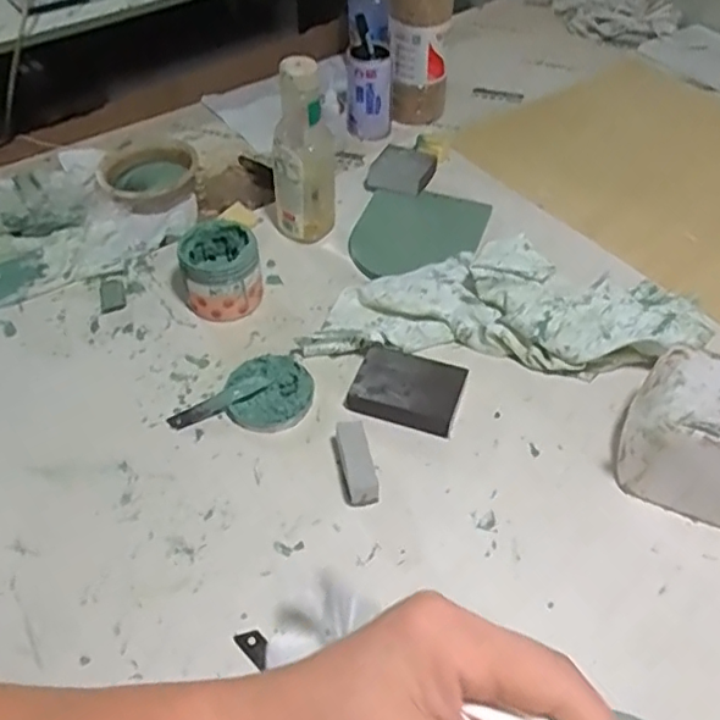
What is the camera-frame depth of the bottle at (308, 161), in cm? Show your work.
Opposite edges: (304, 55), (303, 242)
True span across the view ~ 20.4 cm
Span in the image = sqrt((304 - 303)**2 + (242 - 55)**2) = 187 px
Focal length ~ 680 px
Depth = focal length * true span / span in the image = 680 * 20.4 / 187 = 74.2 cm
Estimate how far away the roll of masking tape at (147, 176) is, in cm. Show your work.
Opposite edges: (96, 175), (196, 175)
True span across the view ~ 13.2 cm
Span in the image = 196 - 96 = 100 px
Depth = focal length * true span / span in the image = 680 * 13.2 / 100 = 89.8 cm
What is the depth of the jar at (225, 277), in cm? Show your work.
Opposite edges: (220, 219), (220, 321)
True span across the view ~ 10.7 cm
Span in the image = 321 - 219 = 102 px
Depth = focal length * true span / span in the image = 680 * 10.7 / 102 = 71.3 cm
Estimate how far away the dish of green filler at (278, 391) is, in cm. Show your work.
Opposite edges: (224, 387), (314, 387)
True span across the view ~ 8.5 cm
Span in the image = 314 - 224 = 90 px
Depth = focal length * true span / span in the image = 680 * 8.5 / 90 = 64.2 cm
